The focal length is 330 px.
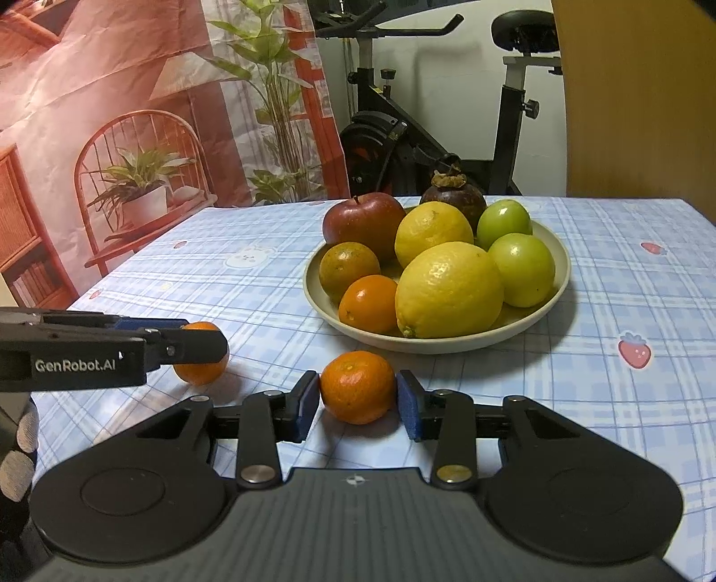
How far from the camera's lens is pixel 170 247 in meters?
0.470

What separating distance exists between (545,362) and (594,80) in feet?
1.524

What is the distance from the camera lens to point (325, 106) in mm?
1058

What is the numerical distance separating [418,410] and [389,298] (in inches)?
3.71

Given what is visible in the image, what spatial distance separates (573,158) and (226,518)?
0.598 m

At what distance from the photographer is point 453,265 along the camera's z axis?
6.33 inches

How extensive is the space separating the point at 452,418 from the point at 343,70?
167.4 centimetres

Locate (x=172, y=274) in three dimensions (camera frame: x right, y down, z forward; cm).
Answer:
(-23.0, -2.7, 37.6)

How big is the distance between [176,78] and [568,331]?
106.5 centimetres

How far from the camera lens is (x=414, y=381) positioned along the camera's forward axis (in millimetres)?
123

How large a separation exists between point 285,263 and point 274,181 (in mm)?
825

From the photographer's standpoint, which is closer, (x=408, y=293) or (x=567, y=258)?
(x=408, y=293)

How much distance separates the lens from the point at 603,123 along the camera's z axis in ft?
1.153

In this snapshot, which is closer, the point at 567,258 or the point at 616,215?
the point at 567,258

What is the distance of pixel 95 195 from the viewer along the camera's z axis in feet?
2.256

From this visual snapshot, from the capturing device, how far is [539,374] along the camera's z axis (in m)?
0.157

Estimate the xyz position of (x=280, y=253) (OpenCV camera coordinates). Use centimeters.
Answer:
(-8.2, -4.6, 35.3)

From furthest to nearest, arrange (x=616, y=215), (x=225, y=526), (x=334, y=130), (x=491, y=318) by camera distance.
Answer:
1. (x=334, y=130)
2. (x=616, y=215)
3. (x=491, y=318)
4. (x=225, y=526)

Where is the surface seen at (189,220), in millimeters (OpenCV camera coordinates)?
(-324, -148, 585)

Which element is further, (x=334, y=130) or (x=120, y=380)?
(x=334, y=130)

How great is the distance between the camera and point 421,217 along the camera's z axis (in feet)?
0.686

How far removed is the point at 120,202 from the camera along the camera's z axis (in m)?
0.747

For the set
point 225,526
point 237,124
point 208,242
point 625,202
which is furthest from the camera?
point 237,124
